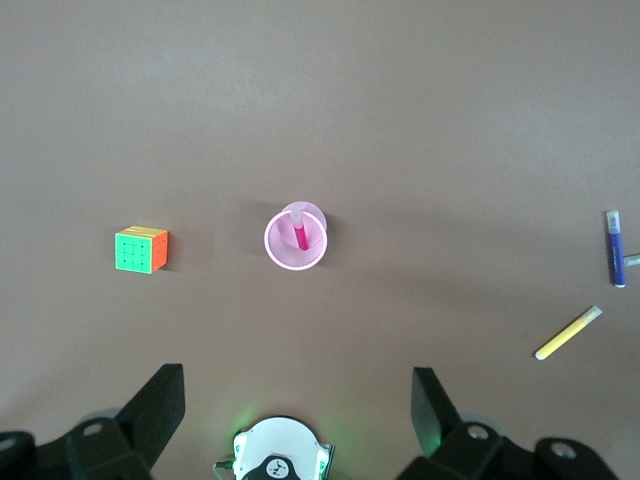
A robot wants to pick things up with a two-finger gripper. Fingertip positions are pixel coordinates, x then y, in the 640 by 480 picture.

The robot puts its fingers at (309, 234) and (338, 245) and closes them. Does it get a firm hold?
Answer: Yes

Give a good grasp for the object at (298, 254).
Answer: [[258, 223], [285, 236]]

